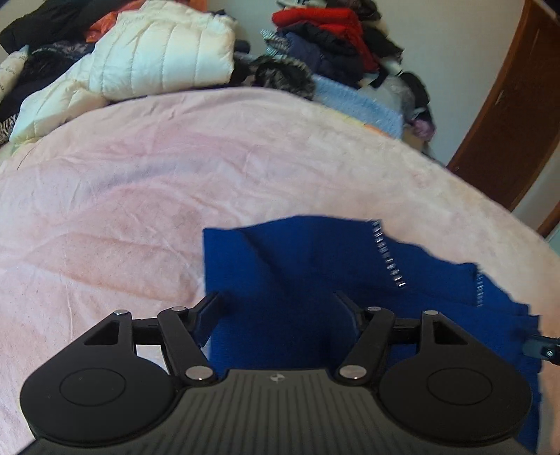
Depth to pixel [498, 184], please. approx. 170.3 cm
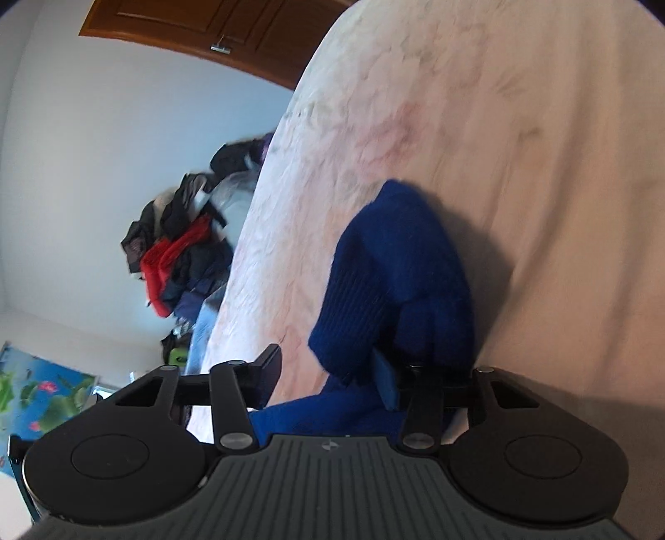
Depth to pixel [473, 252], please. approx. 11.8 cm
